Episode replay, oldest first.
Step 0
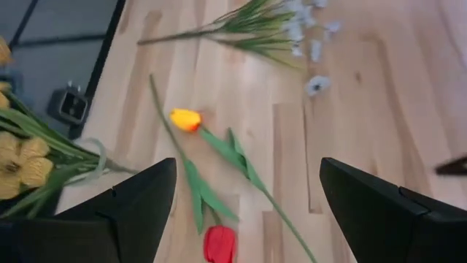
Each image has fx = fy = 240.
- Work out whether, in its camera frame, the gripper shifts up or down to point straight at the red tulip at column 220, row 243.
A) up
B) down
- B)
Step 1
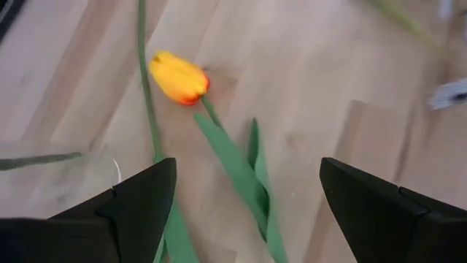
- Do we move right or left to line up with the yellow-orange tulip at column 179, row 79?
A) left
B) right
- A)
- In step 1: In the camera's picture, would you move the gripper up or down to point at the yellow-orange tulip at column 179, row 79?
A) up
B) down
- A)
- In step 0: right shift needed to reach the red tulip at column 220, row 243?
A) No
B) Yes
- A)
